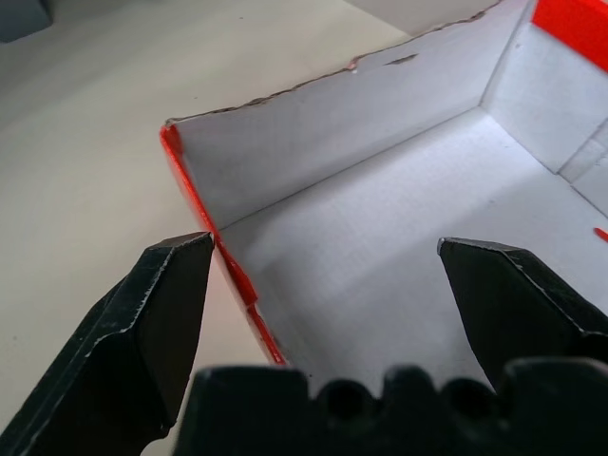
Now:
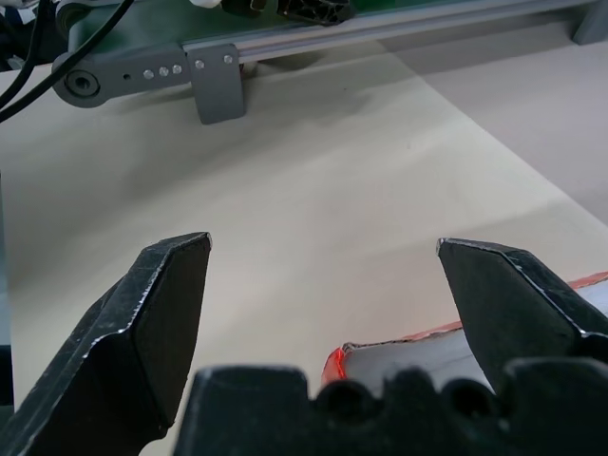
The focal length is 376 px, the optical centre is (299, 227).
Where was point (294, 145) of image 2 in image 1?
[111, 41]
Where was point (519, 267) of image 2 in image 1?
on the gripper
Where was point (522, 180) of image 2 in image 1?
[353, 27]
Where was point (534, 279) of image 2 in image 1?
on the gripper
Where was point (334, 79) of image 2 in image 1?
out of view
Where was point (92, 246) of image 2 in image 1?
out of view
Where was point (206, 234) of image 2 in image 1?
on the gripper
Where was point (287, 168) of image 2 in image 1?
[107, 65]
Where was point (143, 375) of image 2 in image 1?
on the gripper
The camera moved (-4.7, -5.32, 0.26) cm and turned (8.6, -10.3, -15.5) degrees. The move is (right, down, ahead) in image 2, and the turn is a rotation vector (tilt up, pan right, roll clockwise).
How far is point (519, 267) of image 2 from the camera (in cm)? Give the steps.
Same point in image 1: it moves with the camera, so can't triangulate
Depth by eye ≈ 7.3 cm
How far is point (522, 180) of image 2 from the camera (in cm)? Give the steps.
Same point in image 1: (353, 27)
Lens distortion: small
Without the rotation = (353, 27) rotated by (-8.6, 10.3, 15.5) degrees = (463, 115)
Shift in y = 115 - 180 = -65 px
Pixels from centre = 115 - 227 = -112 px
Depth = (focal length · move down - pixels from centre · move ahead) / shift = (376 · (-5.32) - (-112) · 0.26) / (-65) = (-2000.32 - (-29.12)) / (-65) = -1971.2 / (-65) = 30.3 cm
